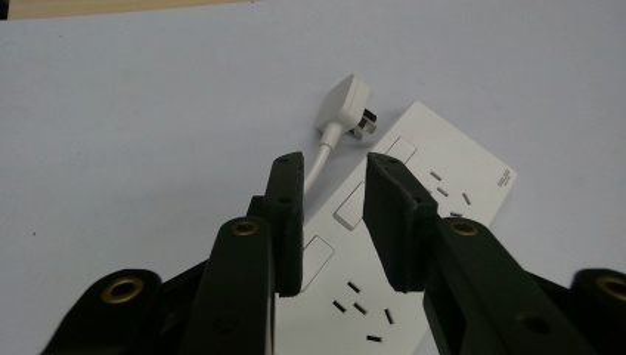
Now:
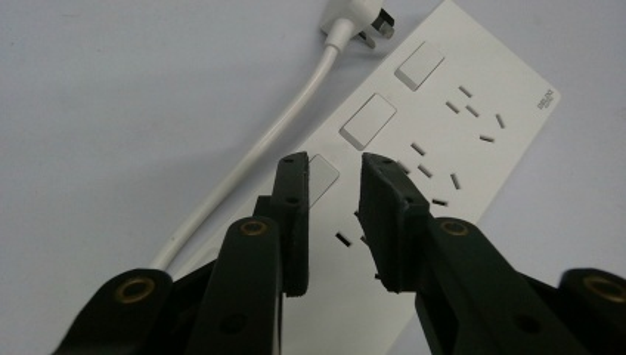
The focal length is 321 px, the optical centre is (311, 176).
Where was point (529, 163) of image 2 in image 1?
[500, 230]
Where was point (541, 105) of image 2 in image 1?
[500, 183]
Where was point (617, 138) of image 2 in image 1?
[577, 204]
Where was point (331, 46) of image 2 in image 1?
[325, 145]
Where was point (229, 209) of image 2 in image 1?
hidden
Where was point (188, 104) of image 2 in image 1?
[212, 194]
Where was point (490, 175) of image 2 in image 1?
hidden
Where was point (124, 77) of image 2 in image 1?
[162, 174]
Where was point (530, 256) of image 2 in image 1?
hidden
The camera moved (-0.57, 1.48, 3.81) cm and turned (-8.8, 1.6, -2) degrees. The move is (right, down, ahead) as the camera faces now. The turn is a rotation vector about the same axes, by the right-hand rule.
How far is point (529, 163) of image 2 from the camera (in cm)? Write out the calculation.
Match in image 1: (500, 230)
Lens distortion: small
Without the rotation = (500, 230) rotated by (8.8, -1.6, 2) degrees = (484, 186)
Parallax in x = 484 - 529 = -45 px
Pixels from centre = 484 - 311 = 173 px
Depth = (focal length * move right - pixels from centre * move ahead) / parallax = (321 * (-0.57) - 173 * 3.81) / (-45) = (-182.97 - 659.13) / (-45) = -842.1 / (-45) = 18.7 cm
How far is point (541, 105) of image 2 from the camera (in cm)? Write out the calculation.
Match in image 1: (500, 183)
Lens distortion: small
Without the rotation = (500, 183) rotated by (8.8, -1.6, 2) degrees = (490, 140)
Parallax in x = 490 - 541 = -51 px
Pixels from centre = 490 - 311 = 179 px
Depth = (focal length * move right - pixels from centre * move ahead) / parallax = (321 * (-0.57) - 179 * 3.81) / (-51) = (-182.97 - 681.99) / (-51) = -864.96 / (-51) = 17.0 cm
